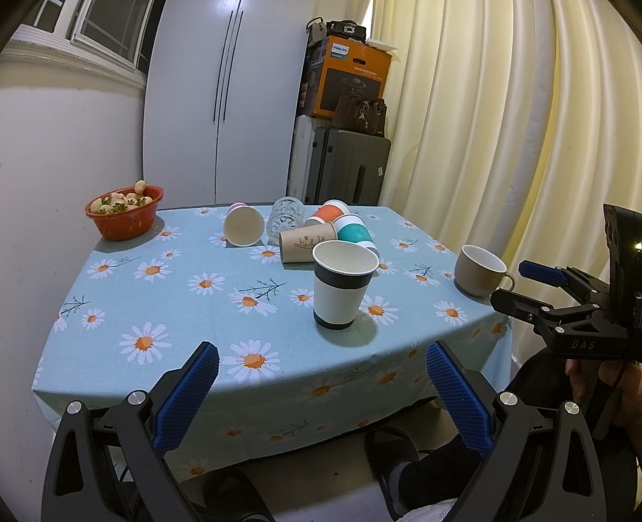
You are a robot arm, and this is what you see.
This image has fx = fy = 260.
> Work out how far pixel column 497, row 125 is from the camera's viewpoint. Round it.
30 inches.
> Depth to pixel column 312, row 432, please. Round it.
14 inches.
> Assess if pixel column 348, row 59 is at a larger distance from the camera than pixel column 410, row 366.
Yes.
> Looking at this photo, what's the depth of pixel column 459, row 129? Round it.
38 inches.
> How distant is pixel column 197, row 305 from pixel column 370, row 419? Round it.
14 inches.
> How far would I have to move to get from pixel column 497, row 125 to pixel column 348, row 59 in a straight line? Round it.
37 inches.
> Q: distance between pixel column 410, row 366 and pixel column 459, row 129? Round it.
44 inches.
